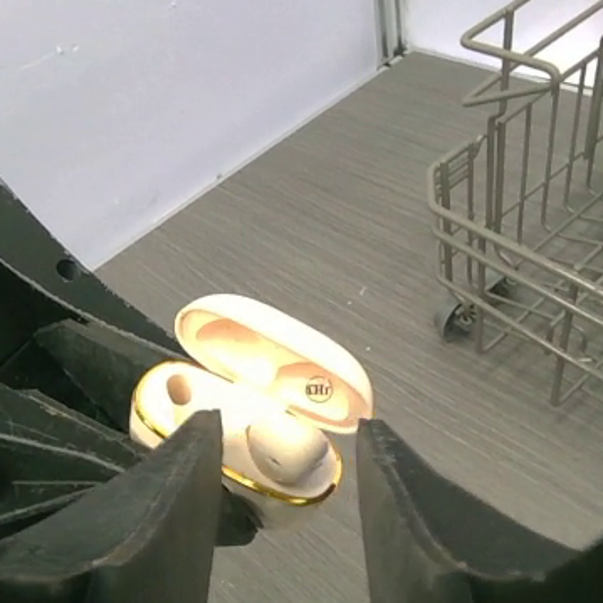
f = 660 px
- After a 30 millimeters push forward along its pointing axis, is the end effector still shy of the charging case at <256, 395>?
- no
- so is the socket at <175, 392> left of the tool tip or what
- yes
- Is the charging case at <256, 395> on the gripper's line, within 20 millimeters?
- yes
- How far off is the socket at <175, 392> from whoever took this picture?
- The socket at <175, 392> sits about 162 millimeters away.
